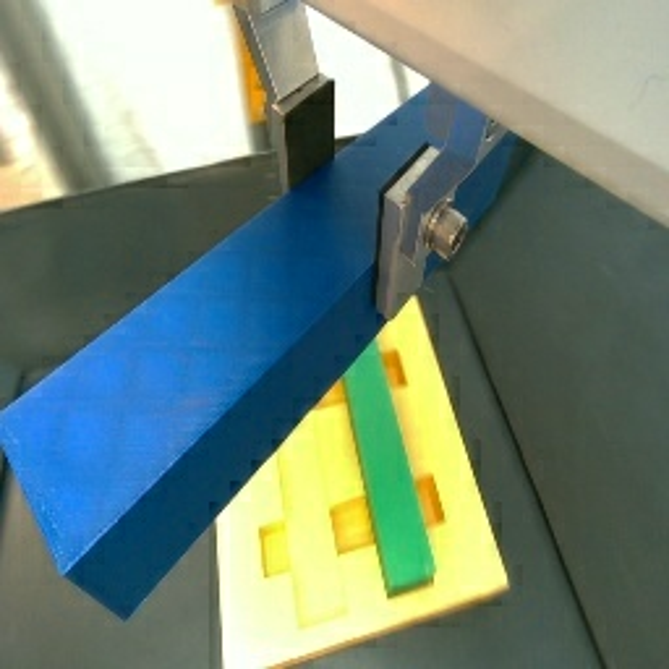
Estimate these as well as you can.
1. Is distance camera to pixel column 317, row 604 smaller than 20 inches? (Y/N)
Y.
2. Check whether the distance from the camera to pixel column 126, row 471 exceeds 2.2 inches. (Y/N)
Y.
3. What's the camera's distance to pixel column 309, row 456?
It's 14.9 inches away.
4. Please report the distance between the lens and pixel column 97, row 231.
Roughly 15.8 inches.
5. Is it more than 6 inches from the camera to pixel column 338, row 646? (Y/N)
Y.
6. i need the depth for pixel column 508, row 503
16.0 inches, roughly.
7. what depth is pixel column 631, row 320 at
I'd estimate 14.4 inches.
